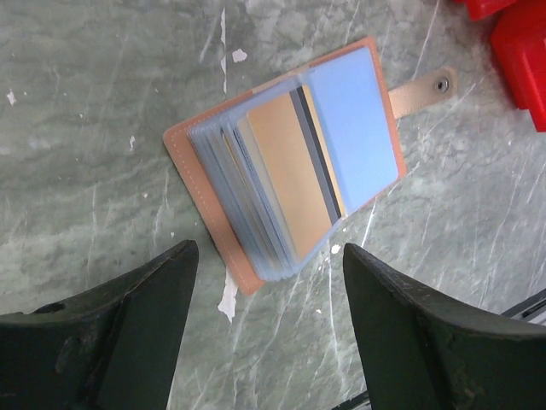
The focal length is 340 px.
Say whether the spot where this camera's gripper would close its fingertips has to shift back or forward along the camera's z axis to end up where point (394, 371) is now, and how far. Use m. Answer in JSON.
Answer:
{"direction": "back", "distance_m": 0.065}

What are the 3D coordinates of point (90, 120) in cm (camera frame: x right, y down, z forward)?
(-8.0, -3.9, 14.7)

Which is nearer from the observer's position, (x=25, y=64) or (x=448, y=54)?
(x=25, y=64)

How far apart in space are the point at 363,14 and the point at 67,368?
0.812ft

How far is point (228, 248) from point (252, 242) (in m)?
0.015

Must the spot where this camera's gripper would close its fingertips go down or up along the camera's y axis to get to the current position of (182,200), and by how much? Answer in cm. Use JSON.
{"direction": "up", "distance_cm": 2.2}

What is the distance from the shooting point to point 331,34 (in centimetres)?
21.1

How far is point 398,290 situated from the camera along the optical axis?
90mm

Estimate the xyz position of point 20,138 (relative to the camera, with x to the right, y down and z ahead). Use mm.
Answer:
(-102, -28, 134)

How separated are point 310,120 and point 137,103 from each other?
0.299 feet

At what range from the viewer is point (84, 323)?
0.063m

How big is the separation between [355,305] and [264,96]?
0.109 m

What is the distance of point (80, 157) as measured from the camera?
14.7 centimetres

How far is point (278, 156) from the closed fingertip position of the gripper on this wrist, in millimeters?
51

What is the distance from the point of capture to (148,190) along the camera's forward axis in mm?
164

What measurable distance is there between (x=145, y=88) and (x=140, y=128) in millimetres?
19

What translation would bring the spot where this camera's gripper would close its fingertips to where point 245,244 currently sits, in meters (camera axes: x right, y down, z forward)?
(-0.016, 0.002, 0.037)

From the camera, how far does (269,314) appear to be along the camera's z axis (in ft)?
0.712

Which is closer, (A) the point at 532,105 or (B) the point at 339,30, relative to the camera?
(B) the point at 339,30

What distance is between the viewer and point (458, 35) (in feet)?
0.930

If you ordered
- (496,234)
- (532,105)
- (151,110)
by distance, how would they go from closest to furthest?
(151,110)
(532,105)
(496,234)

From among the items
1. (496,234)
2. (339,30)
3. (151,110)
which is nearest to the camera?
(151,110)

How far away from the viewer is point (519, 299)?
44.6cm

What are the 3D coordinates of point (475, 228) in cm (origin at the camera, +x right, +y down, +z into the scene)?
(21.4, 2.2, 34.9)

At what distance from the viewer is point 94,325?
0.066 meters

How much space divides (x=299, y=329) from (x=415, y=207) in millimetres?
144

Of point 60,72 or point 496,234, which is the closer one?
point 60,72
